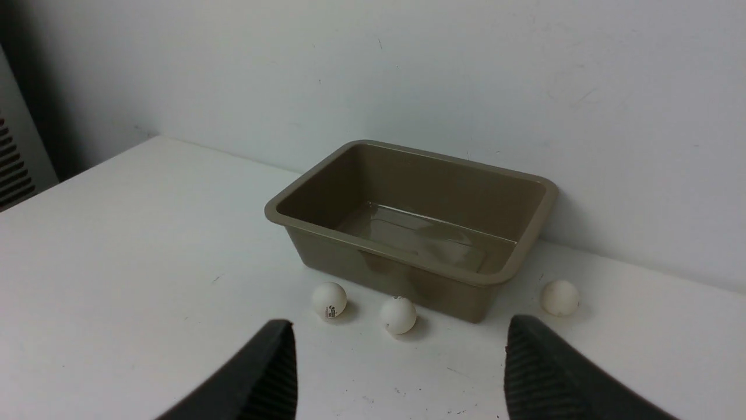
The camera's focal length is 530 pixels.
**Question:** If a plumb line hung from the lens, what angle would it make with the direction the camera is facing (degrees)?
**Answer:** Approx. 58 deg

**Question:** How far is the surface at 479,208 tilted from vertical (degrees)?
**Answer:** Approx. 6 deg

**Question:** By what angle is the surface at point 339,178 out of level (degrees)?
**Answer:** Approx. 78 deg

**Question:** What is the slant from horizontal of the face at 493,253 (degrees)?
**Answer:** Approx. 0 deg

